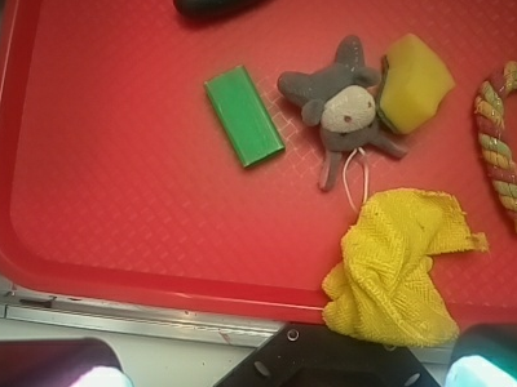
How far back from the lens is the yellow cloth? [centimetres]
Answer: 22.6 centimeters.
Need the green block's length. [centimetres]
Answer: 6.1 centimeters.
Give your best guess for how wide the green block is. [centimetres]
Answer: 2.9 centimeters.
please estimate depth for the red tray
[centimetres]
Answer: 28.4 centimeters.
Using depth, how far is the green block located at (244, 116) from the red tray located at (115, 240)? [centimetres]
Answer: 11.9 centimeters.
